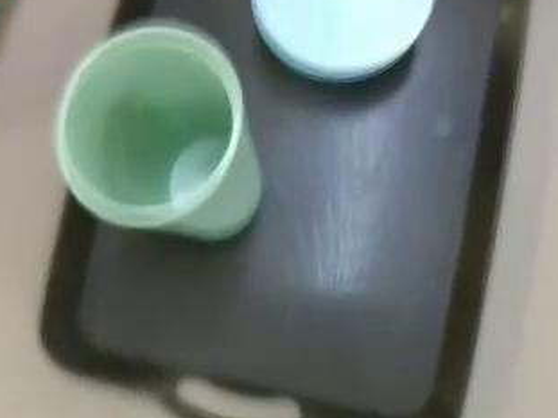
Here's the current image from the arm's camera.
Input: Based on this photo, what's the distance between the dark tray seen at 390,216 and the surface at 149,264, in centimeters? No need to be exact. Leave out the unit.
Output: 17
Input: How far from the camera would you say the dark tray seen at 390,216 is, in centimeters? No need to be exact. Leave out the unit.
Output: 43
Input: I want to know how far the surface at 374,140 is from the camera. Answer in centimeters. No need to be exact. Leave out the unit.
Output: 44
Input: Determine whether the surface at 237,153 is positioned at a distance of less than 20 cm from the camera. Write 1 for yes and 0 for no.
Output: 0
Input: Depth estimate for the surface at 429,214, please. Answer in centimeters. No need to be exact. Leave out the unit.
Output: 43
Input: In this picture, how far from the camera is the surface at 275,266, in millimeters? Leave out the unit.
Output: 432
